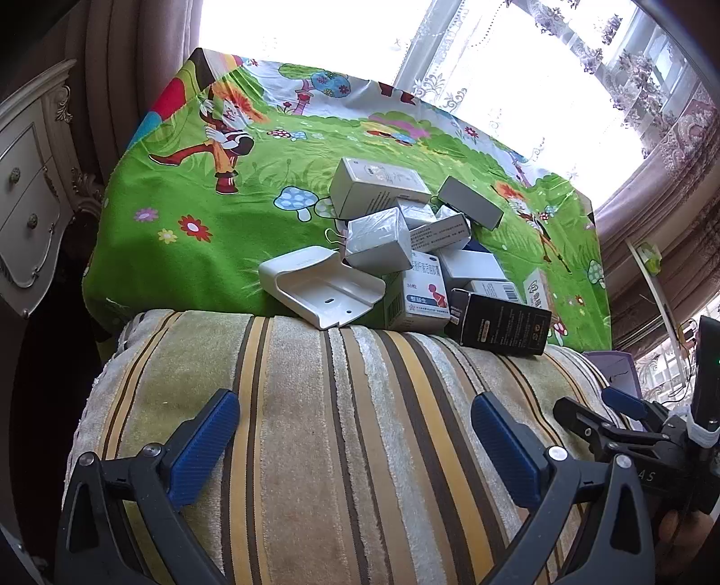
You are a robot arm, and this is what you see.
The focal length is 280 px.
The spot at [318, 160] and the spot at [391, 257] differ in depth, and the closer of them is the spot at [391, 257].
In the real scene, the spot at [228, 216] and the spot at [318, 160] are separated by 16.8 centimetres, point to point.
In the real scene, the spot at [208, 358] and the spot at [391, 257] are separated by 14.3 centimetres, point to point.
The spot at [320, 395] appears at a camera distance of 12.3 centimetres.
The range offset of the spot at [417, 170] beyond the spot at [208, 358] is 28.4 centimetres.
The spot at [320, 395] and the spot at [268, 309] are 10.7 centimetres apart.
